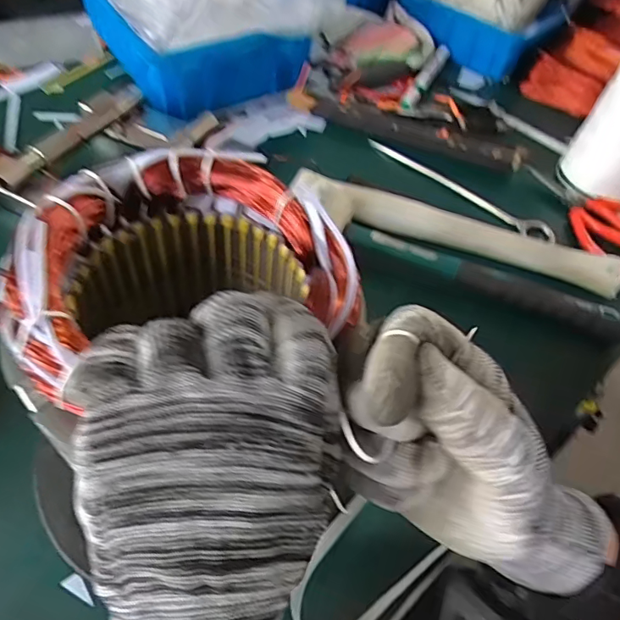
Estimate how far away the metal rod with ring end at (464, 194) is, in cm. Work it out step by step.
Opposite edges: (376, 151), (556, 239)
Physical size: about 20.4 cm
Size in pixels = sqrt((556 - 376)^2 + (239 - 151)^2) = 200 px
Focal length: about 500 px
Distance from the camera = focal length * physical size / size in pixels = 500 * 20.4 / 200 = 51.0 cm
